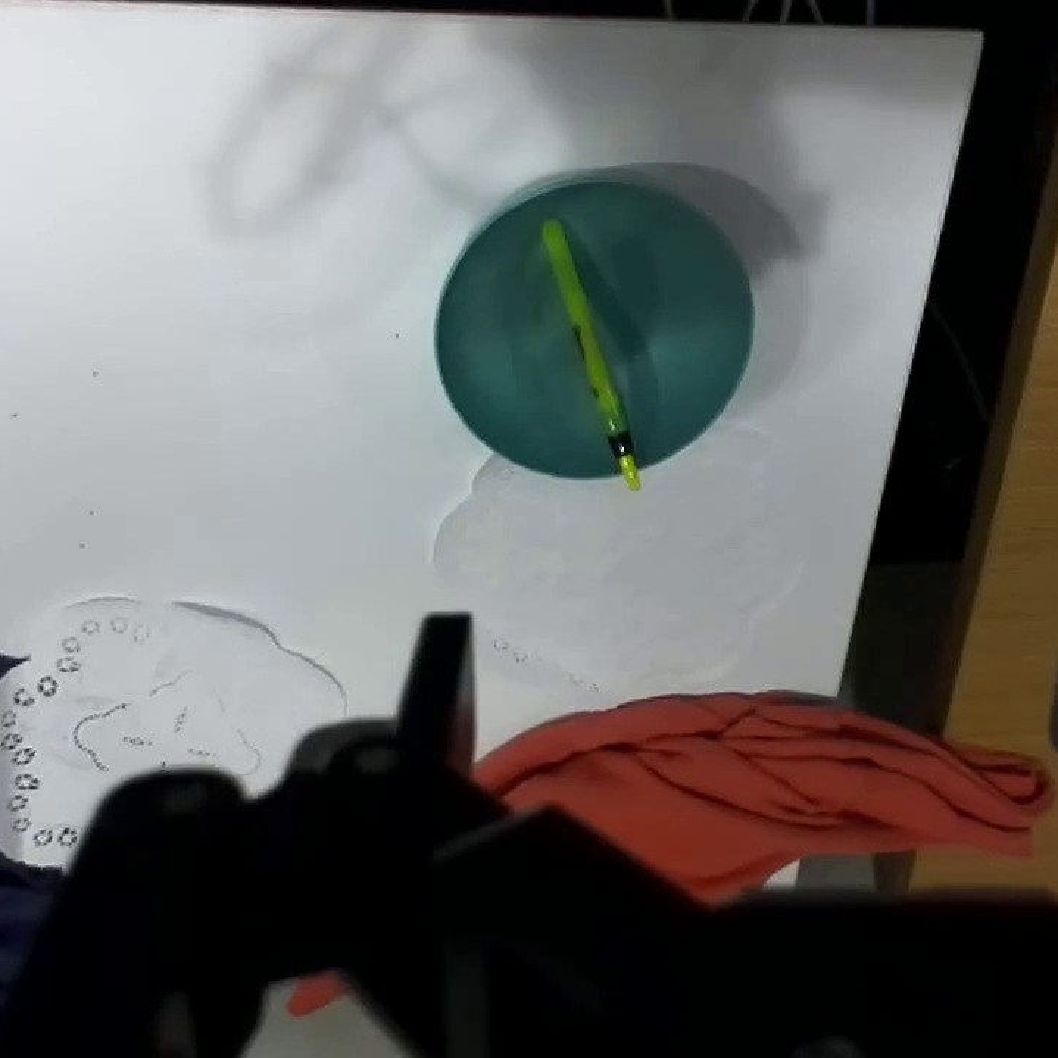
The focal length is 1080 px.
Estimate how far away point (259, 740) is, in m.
0.768
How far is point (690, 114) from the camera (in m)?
0.581
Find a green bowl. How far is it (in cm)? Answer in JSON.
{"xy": [658, 261], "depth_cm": 61.8}
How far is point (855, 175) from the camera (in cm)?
61.5
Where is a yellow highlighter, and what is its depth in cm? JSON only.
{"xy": [554, 228], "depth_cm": 59.9}
